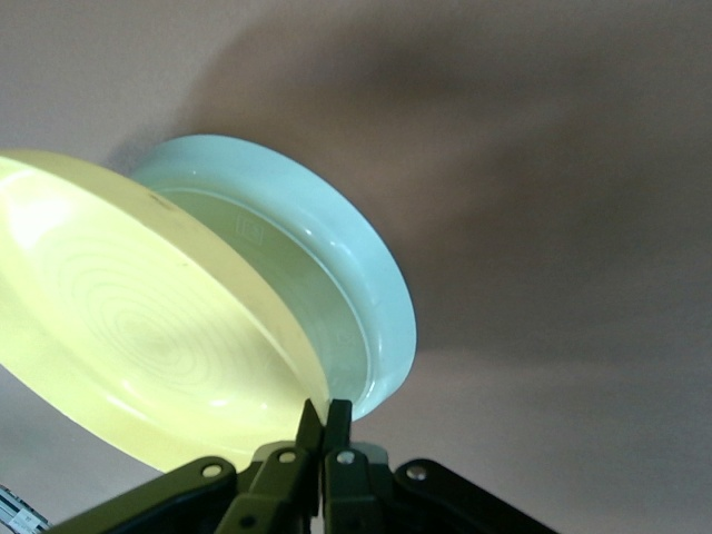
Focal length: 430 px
The depth of the surface at 481,229 is 16.5cm.
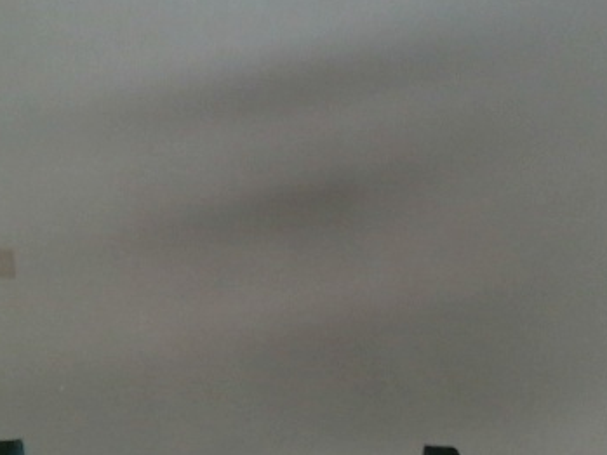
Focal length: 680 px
The depth of the surface at 164,365 is 53.3cm.
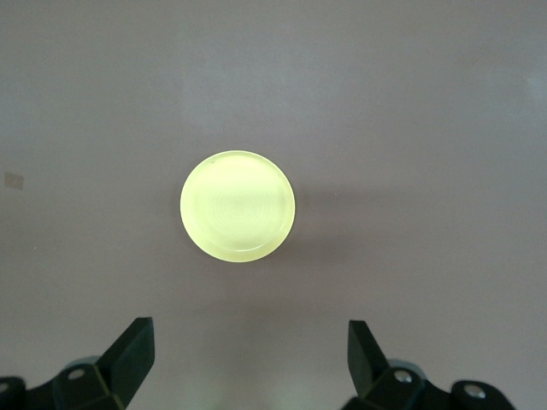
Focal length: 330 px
The depth of the surface at 45,319 is 58.6cm.
